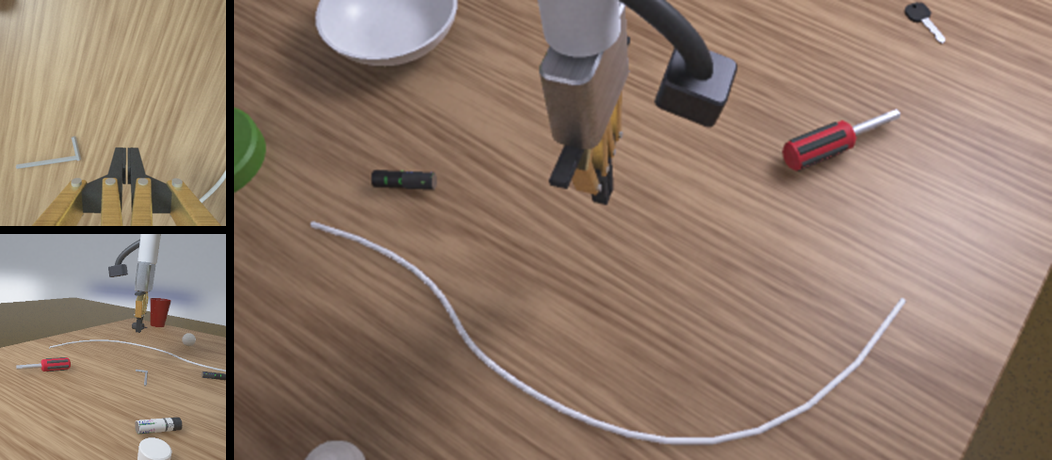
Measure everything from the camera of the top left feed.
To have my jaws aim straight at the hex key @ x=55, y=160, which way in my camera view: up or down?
Down
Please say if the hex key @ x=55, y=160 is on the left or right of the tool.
Left
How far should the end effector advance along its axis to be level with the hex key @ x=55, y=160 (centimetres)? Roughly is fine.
7 cm
